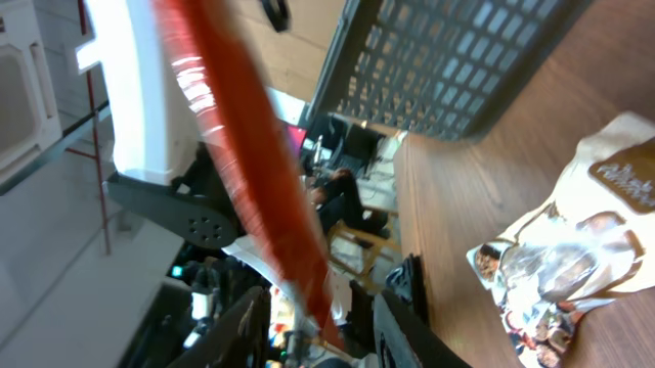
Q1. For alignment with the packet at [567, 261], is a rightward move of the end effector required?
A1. yep

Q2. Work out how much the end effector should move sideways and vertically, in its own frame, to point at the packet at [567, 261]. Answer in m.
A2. You'd move 0.211m right and 0.111m down.

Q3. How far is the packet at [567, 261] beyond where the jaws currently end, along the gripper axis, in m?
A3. It's 0.163m.

